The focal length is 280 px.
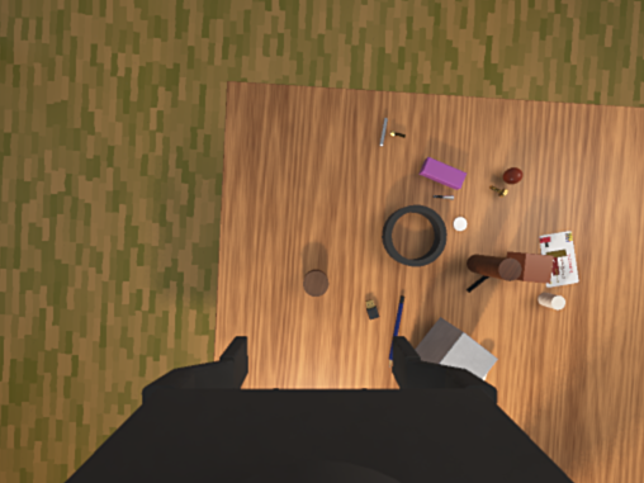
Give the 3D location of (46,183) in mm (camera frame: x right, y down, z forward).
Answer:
(-1097, -232, 1128)

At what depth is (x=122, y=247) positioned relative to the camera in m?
1.138

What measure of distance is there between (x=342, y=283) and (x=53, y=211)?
1304mm

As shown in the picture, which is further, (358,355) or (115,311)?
(115,311)

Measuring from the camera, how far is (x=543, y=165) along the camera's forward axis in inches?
18.22

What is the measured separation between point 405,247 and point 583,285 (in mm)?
304

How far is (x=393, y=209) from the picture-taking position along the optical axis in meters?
0.460

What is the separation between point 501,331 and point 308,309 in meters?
0.320

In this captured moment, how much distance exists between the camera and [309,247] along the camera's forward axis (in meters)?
0.460

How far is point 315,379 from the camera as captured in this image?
464 mm

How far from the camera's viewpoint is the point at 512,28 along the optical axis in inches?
45.06

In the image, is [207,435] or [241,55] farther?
[241,55]

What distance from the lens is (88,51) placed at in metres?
1.120

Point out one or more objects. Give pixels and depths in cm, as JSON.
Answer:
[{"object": "plug", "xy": [372, 309], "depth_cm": 45.3}, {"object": "block", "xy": [454, 349], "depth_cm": 39.1}, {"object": "cylinder", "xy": [316, 283], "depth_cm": 43.7}, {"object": "pen", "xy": [397, 325], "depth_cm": 45.7}, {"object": "coin", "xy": [459, 223], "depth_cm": 46.1}]

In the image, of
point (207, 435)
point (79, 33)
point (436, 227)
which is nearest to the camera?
point (207, 435)

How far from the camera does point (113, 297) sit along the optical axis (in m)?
1.142

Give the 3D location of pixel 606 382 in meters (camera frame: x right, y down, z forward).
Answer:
(0.474, 0.234, 0.472)

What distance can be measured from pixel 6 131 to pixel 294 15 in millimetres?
1229
